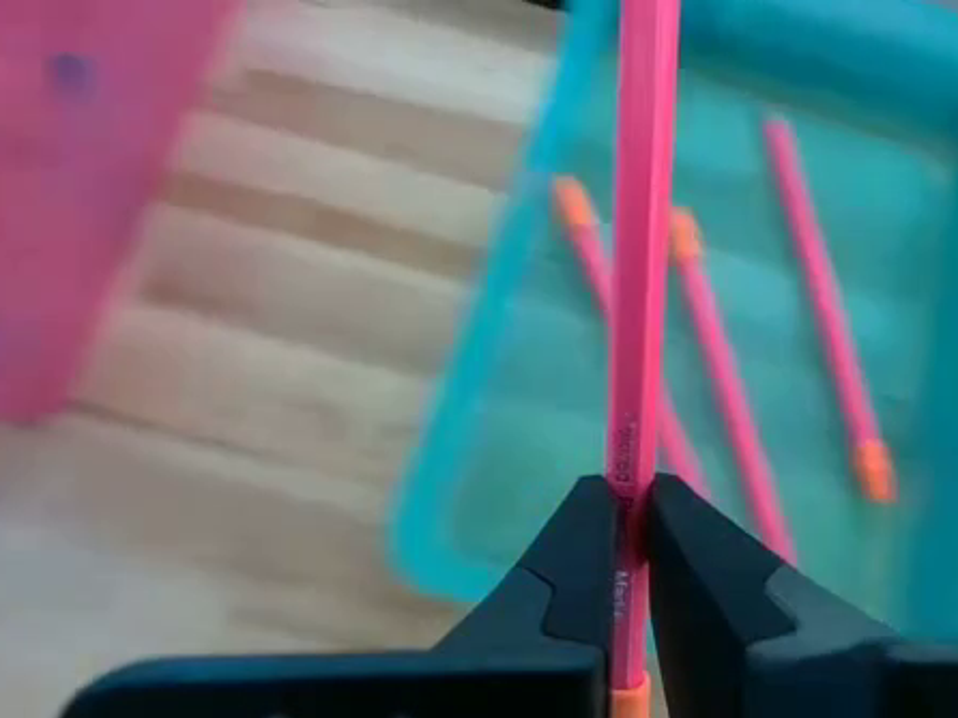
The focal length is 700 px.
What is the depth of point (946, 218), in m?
0.319
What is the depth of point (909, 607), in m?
0.274
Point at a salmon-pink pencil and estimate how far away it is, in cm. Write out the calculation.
Pixel: (873, 469)
Edge pixels: (778, 119), (883, 502)
Span in the image = sqrt((883 - 778)**2 + (502 - 119)**2) = 397 px
Physical span ~ 17.8 cm
Depth = focal length * physical span / span in the image = 700 * 17.8 / 397 = 31.4 cm
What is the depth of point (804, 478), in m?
0.286
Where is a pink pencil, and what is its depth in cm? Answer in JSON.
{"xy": [688, 248], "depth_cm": 30.2}
